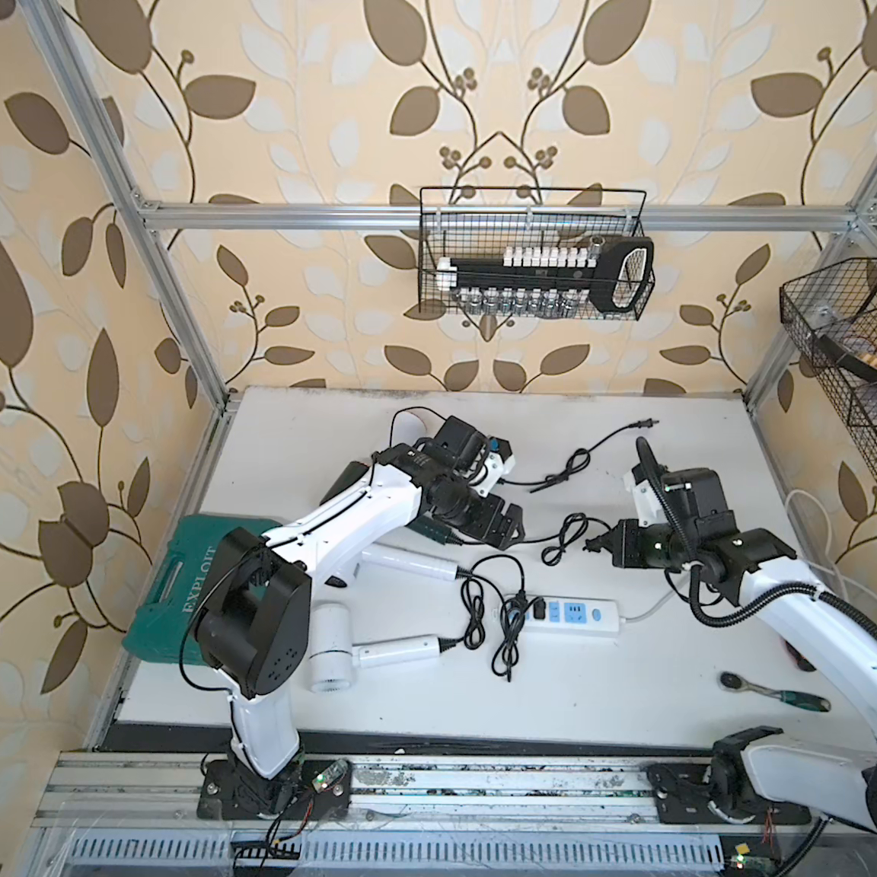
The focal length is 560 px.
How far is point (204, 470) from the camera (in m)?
1.150
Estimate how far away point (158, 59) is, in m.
0.789
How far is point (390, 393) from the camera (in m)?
1.242
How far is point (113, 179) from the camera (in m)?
0.879
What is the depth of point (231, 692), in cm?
54.2
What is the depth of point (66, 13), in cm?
75.0
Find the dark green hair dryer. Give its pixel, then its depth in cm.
(434, 529), 97.8 cm
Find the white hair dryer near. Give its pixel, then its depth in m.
(333, 658), 0.822 m
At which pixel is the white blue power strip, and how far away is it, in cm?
(578, 615), 88.7 cm
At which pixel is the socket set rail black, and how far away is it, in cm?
(613, 272), 85.1 cm
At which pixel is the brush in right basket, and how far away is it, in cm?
(869, 367), 75.4 cm
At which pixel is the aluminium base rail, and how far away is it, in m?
(82, 789), 0.771 m
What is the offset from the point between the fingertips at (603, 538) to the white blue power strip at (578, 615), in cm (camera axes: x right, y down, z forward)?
-3.0, 12.7, 3.2
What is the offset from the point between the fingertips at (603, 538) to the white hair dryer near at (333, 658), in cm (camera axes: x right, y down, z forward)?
-40.5, 17.1, -3.4
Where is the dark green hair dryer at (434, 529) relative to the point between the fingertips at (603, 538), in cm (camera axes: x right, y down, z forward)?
-26.2, 0.3, 12.3
